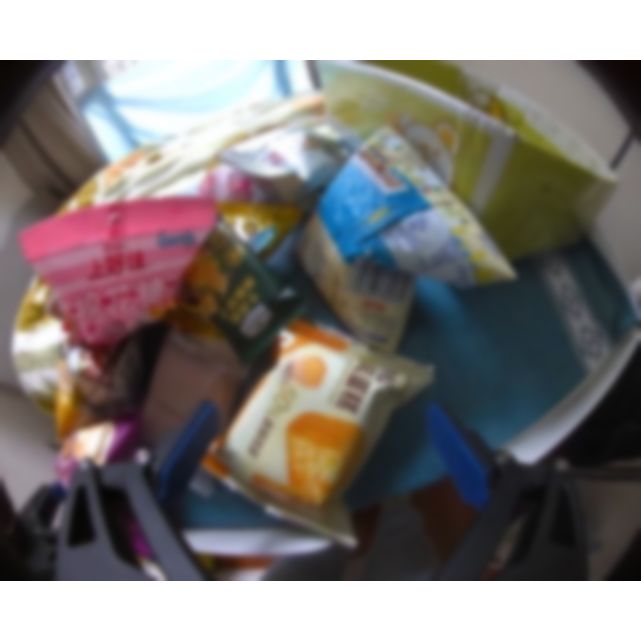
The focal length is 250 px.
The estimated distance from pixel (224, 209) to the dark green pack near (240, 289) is 7.7 centimeters.
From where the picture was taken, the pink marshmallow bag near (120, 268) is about 10.3 centimeters away.
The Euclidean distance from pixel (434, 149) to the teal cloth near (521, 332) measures 14.2 centimeters.
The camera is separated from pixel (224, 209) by 15.7 centimeters.
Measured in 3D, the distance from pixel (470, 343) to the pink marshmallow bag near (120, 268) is 22.5 centimeters.
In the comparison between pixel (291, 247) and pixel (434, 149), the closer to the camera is pixel (434, 149).
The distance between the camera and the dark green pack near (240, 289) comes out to 13.2 centimeters.
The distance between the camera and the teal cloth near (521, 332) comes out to 14.0 centimeters.
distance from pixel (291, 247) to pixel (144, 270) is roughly 11.2 centimeters
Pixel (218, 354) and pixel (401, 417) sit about 11.9 centimeters from each other.
